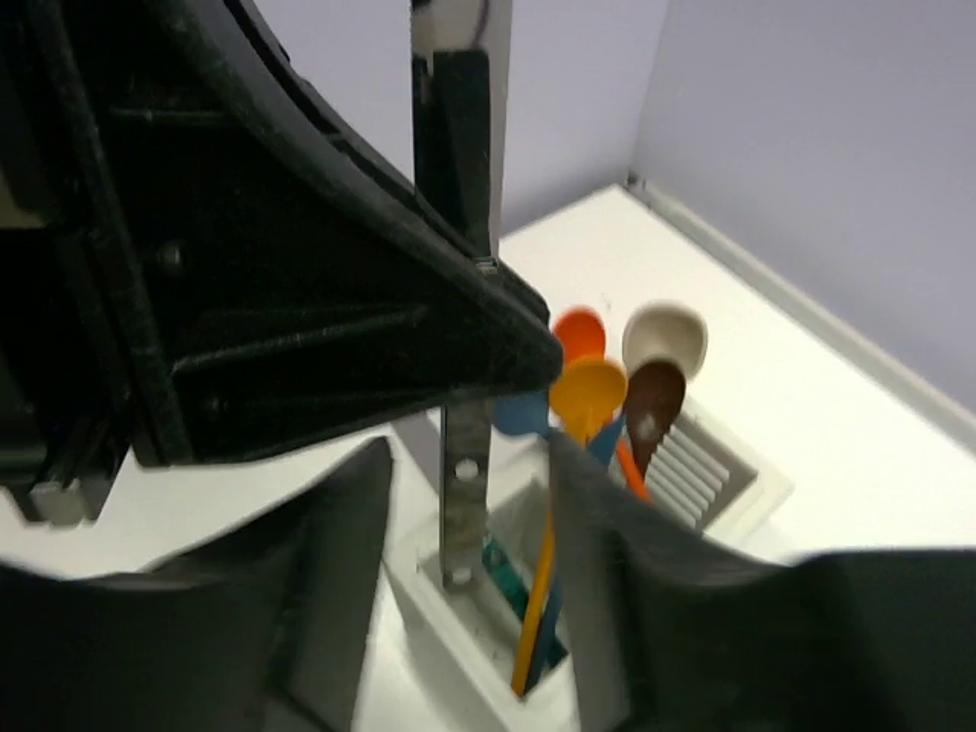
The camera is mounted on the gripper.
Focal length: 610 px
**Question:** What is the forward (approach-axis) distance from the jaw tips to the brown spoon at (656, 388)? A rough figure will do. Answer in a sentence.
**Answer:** The approach depth from the fingertips to the brown spoon at (656, 388) is about 12cm.

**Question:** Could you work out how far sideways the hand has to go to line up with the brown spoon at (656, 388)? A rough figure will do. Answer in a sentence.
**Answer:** The sideways correction needed to align the end effector with the brown spoon at (656, 388) is 9cm to the right.

